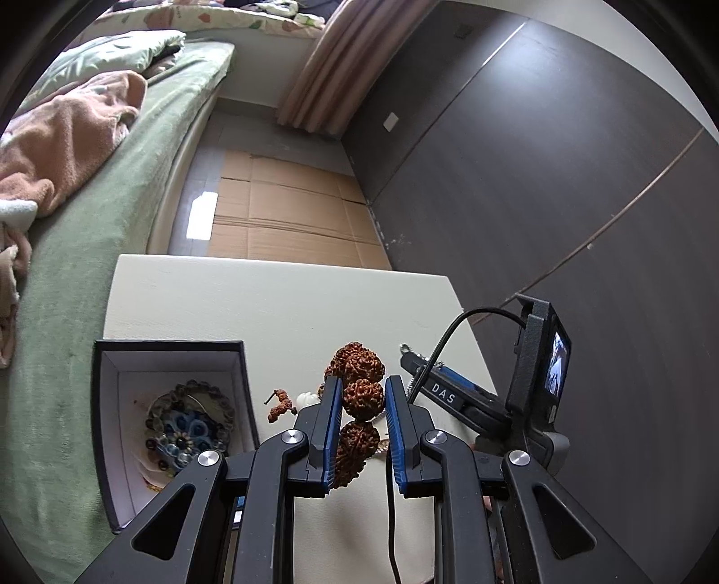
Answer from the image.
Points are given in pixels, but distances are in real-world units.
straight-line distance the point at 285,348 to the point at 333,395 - 0.136 meters
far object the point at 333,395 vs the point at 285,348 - the point at 285,348
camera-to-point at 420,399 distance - 0.277 meters
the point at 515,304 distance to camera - 0.639 meters
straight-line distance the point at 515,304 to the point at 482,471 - 0.680 meters
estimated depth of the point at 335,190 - 1.165 meters
